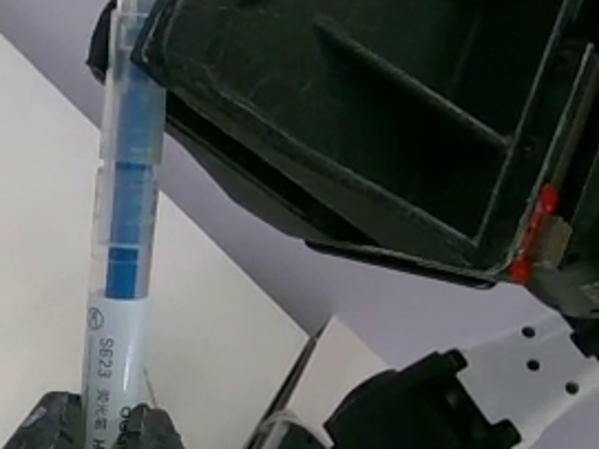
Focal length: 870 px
**What distance is the spot at (547,14) from the camera at? Reply in plain English.**
Roughly 18.1 centimetres.

**What distance is the spot at (482,273) from the camera at? Reply in plain English.**
Roughly 17.6 centimetres.

**What distance is the spot at (317,312) from the camera at? Reply in plain English.**
Roughly 80.0 centimetres.

**What distance is the spot at (228,326) from the camera at? Reply in plain English.**
Roughly 67.2 centimetres.

**What distance is the spot at (151,202) from the camera at? Reply in plain English.**
Roughly 14.1 centimetres.

**What distance is the spot at (264,211) from the camera at? Reply in plain English.**
Roughly 19.1 centimetres.

**What's the depth to the spot at (317,405)? Reply in plain English.**
It's 66.3 centimetres away.

